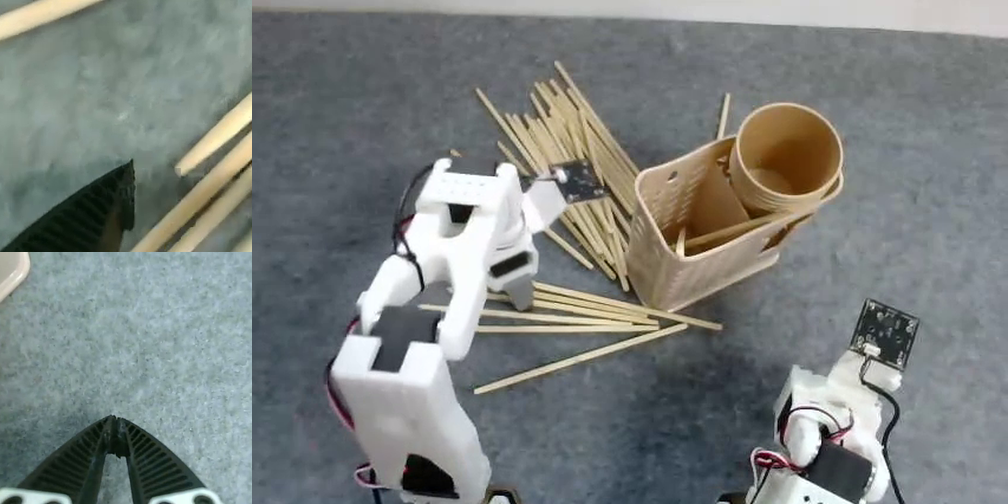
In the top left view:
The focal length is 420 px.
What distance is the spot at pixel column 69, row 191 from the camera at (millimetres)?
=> Around 133 mm
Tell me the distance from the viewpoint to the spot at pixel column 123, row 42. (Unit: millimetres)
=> Around 108 mm
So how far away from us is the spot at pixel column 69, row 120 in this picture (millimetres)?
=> Around 121 mm
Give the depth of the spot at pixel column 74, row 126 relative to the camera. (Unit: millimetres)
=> Around 122 mm
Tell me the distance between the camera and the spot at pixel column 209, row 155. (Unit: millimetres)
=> Around 121 mm
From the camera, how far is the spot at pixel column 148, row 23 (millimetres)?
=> Around 105 mm
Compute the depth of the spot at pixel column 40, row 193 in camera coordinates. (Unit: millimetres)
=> Around 135 mm
